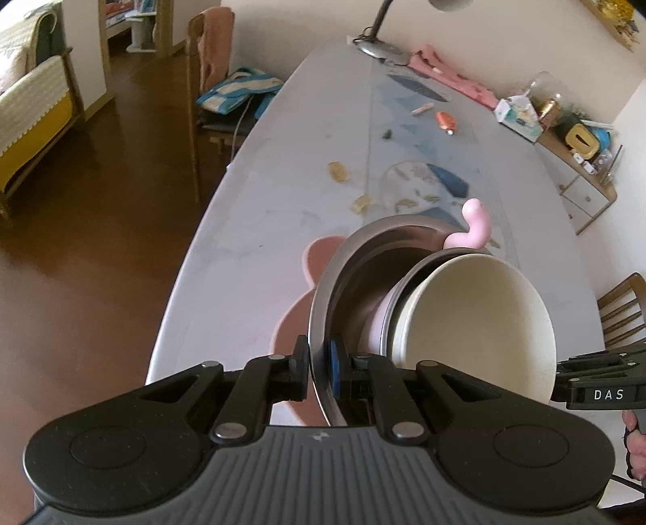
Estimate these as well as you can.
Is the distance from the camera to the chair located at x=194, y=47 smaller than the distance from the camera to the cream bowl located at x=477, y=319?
no

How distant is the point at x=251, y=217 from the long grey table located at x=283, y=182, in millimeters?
78 millimeters

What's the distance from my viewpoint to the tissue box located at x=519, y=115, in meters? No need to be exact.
0.75 meters

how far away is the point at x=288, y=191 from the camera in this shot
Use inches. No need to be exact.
16 inches

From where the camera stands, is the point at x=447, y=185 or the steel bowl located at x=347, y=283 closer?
the steel bowl located at x=347, y=283

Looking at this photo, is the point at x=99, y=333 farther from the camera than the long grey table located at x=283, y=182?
yes

